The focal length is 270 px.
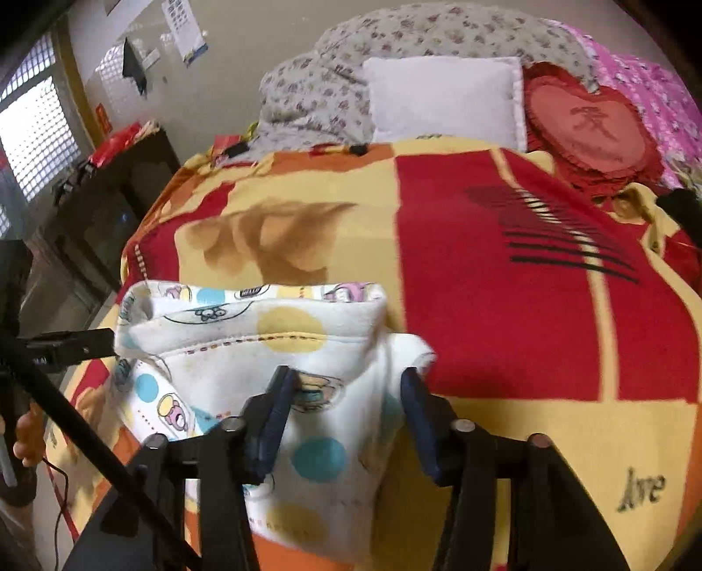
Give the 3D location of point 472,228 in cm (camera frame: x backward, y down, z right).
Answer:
(-14.8, -4.5, 7.8)

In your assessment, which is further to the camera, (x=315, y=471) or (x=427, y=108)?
(x=427, y=108)

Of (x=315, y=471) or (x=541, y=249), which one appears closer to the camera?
(x=315, y=471)

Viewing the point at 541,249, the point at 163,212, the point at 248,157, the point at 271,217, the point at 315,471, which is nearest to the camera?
the point at 315,471

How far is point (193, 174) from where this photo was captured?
57.7cm

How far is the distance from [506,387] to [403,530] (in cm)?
9.6

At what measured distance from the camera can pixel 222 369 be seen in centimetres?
13.2

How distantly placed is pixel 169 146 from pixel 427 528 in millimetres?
1944

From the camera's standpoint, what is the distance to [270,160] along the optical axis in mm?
423

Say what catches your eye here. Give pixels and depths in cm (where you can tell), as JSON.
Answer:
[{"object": "dark cabinet", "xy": [110, 198]}, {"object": "red heart cushion", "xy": [592, 128]}, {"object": "flowered quilt", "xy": [351, 66]}, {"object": "white pillow", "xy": [443, 101], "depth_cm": 44.0}, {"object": "garment", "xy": [246, 352], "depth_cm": 13.5}]

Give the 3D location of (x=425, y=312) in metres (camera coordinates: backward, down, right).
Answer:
(-0.152, 0.006, 0.046)

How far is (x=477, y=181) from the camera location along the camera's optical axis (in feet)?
0.802

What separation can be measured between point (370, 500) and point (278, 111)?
0.923m

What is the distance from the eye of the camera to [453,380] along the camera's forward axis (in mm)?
134

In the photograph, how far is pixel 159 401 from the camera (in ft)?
0.433

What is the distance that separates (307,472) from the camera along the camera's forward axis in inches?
4.18

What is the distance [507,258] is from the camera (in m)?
0.135

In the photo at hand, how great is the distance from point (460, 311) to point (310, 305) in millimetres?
83
